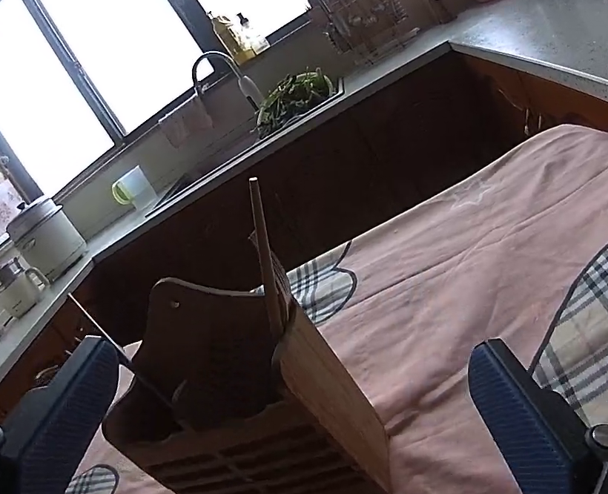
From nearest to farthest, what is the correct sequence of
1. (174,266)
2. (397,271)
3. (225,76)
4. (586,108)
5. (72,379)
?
(72,379)
(397,271)
(586,108)
(174,266)
(225,76)

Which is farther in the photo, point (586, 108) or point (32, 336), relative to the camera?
point (32, 336)

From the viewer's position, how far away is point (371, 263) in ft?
1.746

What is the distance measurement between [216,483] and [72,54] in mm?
2300

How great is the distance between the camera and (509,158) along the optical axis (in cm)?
52.9

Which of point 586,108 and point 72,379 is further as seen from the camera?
point 586,108

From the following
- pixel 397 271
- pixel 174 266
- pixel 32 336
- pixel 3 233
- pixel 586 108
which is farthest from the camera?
pixel 3 233

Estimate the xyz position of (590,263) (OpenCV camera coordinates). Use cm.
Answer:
(23.1, 1.7, 31.6)

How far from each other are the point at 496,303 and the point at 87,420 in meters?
0.339

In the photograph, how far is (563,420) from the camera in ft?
0.248

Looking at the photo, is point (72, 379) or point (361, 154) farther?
point (361, 154)

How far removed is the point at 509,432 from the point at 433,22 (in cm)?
168.8

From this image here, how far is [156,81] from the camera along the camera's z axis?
201.1cm

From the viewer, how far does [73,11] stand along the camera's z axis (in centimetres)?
185.3

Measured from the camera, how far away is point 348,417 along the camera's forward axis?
0.270 meters

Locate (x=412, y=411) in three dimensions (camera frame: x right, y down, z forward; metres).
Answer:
(0.081, 0.124, 0.322)

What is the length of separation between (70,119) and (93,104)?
0.184 meters

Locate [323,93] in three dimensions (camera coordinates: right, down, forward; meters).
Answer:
(0.067, -0.506, 1.457)

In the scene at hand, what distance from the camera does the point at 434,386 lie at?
0.327 meters

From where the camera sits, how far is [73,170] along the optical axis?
88.06 inches

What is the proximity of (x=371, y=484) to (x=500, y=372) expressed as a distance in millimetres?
208

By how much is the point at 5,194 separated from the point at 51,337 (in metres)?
1.302

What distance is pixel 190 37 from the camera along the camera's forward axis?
189.7 cm
